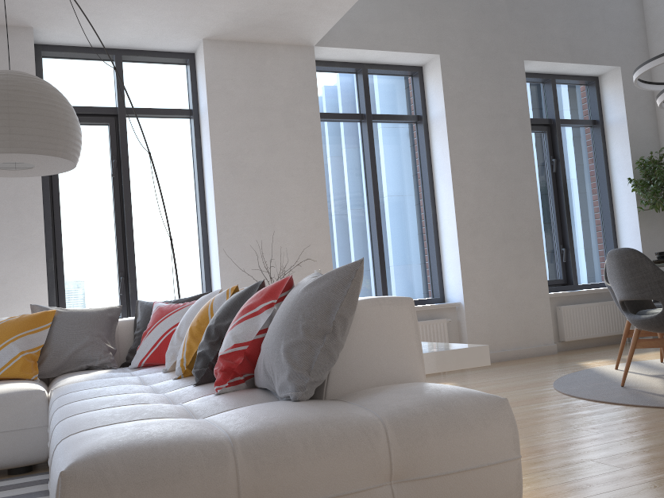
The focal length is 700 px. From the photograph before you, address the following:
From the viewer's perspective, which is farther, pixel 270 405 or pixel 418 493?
pixel 270 405

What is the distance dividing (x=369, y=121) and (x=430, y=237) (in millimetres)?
1299

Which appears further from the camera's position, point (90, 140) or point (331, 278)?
point (90, 140)

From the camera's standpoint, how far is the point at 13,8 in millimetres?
5090

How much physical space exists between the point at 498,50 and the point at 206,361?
209 inches

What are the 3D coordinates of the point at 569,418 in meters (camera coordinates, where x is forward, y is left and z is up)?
(3.70, -1.26, -0.89)

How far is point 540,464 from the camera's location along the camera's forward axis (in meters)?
2.82

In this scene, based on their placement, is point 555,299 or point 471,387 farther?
point 555,299

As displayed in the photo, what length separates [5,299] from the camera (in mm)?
5190

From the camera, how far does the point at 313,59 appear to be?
6.29 metres

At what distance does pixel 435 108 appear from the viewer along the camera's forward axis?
272 inches

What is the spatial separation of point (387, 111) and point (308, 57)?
3.73 ft

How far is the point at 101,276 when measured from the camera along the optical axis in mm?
5896

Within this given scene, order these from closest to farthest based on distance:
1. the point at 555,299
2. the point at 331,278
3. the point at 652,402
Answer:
the point at 331,278 < the point at 652,402 < the point at 555,299

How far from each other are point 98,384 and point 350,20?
4.37m

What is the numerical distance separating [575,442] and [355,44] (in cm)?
440

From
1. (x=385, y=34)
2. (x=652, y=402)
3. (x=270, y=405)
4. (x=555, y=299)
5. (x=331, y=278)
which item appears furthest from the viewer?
(x=555, y=299)

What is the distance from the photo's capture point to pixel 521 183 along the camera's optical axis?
7.01 meters

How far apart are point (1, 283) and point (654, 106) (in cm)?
681

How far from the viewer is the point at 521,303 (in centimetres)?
687

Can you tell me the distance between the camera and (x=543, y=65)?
740 cm

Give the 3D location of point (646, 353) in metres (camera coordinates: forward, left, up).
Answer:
(6.34, -2.86, -0.95)

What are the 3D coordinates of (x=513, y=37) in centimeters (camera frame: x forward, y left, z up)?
(715, -186, 216)
